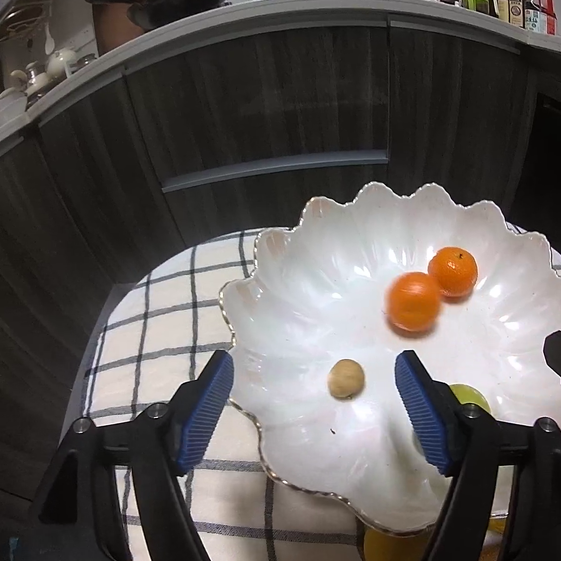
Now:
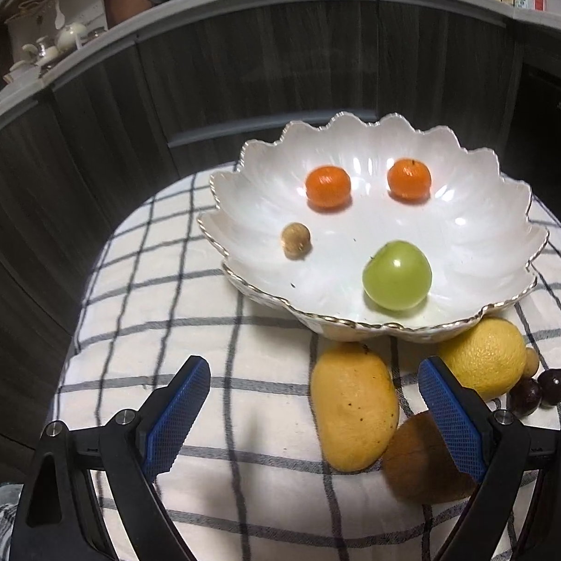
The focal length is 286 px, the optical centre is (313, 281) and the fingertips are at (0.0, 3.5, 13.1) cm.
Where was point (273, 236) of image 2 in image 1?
[306, 362]
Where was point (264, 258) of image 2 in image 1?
[298, 398]
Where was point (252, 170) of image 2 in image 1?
[268, 269]
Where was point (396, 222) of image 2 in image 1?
[442, 330]
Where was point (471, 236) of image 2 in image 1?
[519, 341]
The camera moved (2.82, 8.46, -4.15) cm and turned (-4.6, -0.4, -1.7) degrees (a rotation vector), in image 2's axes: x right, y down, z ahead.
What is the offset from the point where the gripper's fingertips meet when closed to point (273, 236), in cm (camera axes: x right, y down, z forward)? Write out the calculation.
Match in image 1: (306, 362)
Lens distortion: small
Without the rotation = (306, 362) rotated by (4.6, 0.4, 1.7) degrees = (306, 337)
Shift in y = 337 - 236 = 101 px
Pixels from centre = 337 - 281 = 56 px
Depth = (focal length * move down - pixels from centre * move ahead) / shift = (286 * 8.46 - 56 * (-4.15)) / 101 = (2419.56 - (-232.4)) / 101 = 2651.96 / 101 = 26.3 cm
Right of the camera ≈ -3.8 cm
Down from the camera ≈ -4.2 cm
Offset = (right, down, depth) - fingertips = (-3.8, -4.2, 26.3) - (0.0, 3.5, 13.1) = (-3.8, -7.7, 13.2) cm
Between the fingers? no
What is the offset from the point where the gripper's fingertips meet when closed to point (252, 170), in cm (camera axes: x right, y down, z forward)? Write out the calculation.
Match in image 1: (268, 269)
Lens distortion: too large to triangulate
Estimated depth ≈ 26.7 cm
Right of the camera ≈ -6.1 cm
Down from the camera ≈ -11.1 cm
Offset = (right, down, depth) - fingertips = (-6.1, -11.1, 26.7) - (0.0, 3.5, 13.1) = (-6.1, -14.6, 13.6) cm
Between the fingers? no
